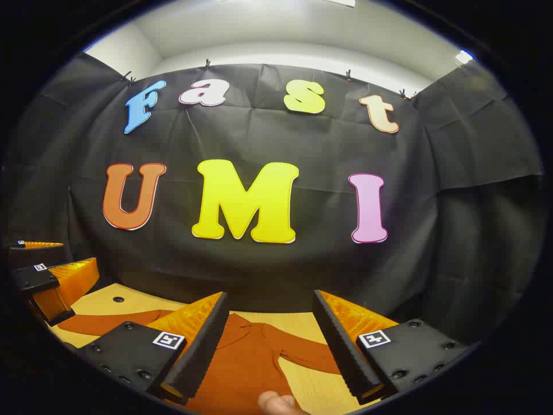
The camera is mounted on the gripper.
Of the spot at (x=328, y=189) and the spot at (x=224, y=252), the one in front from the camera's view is the spot at (x=224, y=252).
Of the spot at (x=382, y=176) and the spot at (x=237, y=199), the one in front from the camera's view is the spot at (x=237, y=199).
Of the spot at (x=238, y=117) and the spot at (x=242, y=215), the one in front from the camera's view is the spot at (x=242, y=215).
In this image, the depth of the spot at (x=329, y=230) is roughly 63.1 cm.
